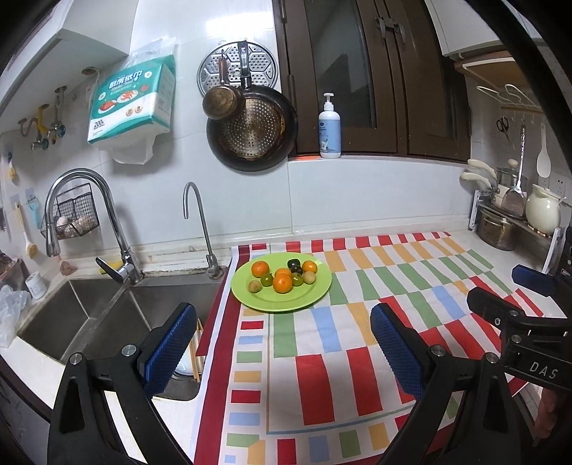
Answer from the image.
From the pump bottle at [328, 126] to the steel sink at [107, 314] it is 0.775 meters.
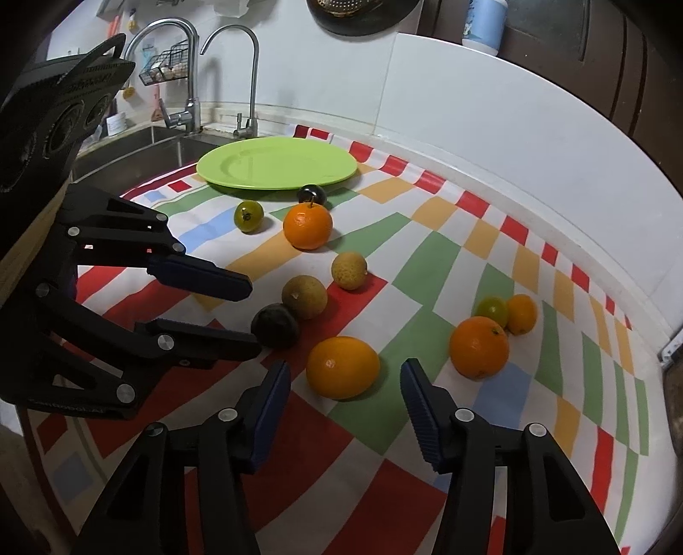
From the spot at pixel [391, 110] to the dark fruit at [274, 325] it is 0.404 meters.
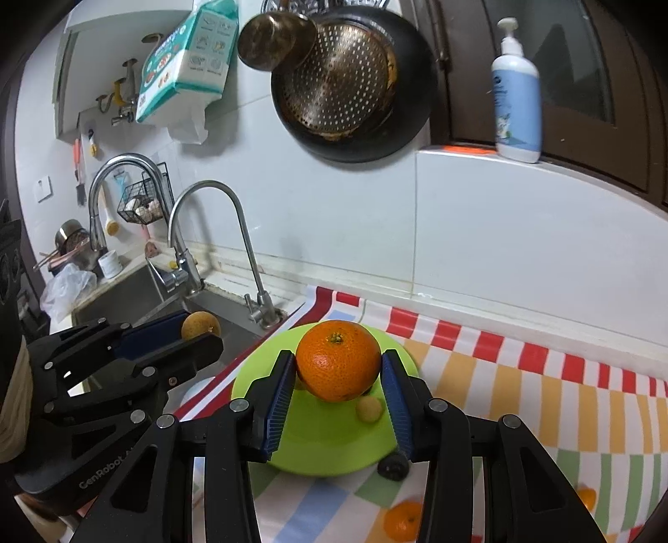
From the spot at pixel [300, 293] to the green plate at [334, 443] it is 0.293 meters.
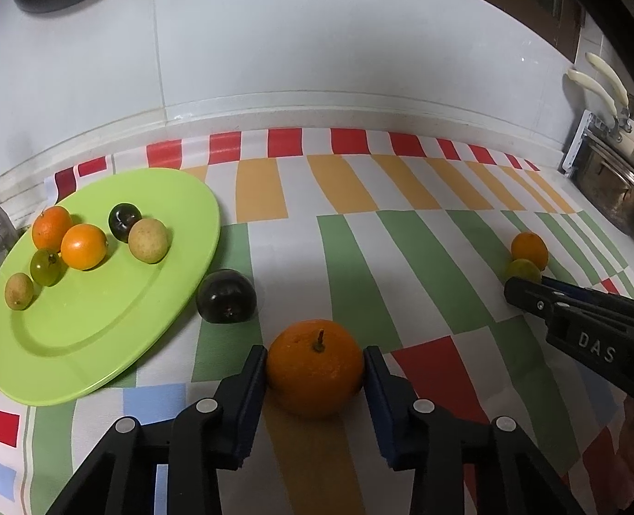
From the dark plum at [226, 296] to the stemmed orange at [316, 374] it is 0.060 meters.
